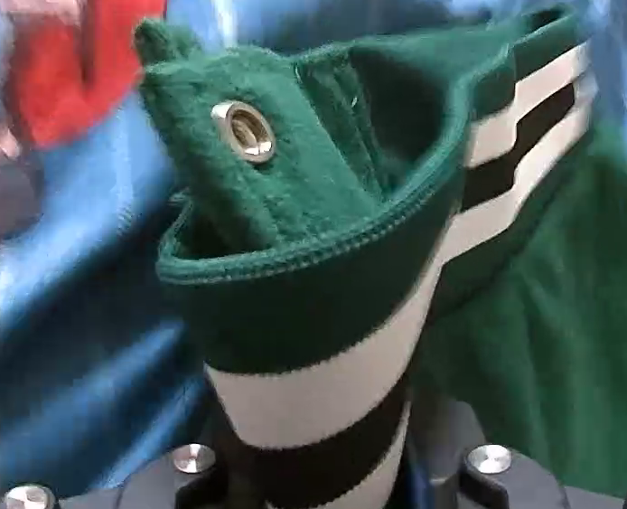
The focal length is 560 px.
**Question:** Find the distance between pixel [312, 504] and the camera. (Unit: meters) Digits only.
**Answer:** 0.073

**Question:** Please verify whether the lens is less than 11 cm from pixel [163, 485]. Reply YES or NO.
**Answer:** YES

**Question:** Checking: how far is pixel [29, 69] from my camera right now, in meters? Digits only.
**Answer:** 0.140

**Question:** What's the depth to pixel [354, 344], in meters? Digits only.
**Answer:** 0.062

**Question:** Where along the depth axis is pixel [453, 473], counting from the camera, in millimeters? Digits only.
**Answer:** 77

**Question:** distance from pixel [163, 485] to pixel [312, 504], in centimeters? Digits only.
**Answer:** 2.1

